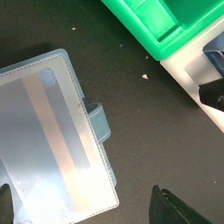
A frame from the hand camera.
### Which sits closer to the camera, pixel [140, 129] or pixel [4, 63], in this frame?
Closer: pixel [4, 63]

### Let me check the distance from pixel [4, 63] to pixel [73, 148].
Somewhere around 6.7 centimetres.

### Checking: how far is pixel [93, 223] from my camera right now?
That's 18.5 centimetres.

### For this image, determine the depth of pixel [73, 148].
13.7 centimetres from the camera.

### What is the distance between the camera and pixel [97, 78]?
Around 19.2 centimetres.

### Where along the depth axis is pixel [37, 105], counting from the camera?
Looks like 12.9 centimetres.

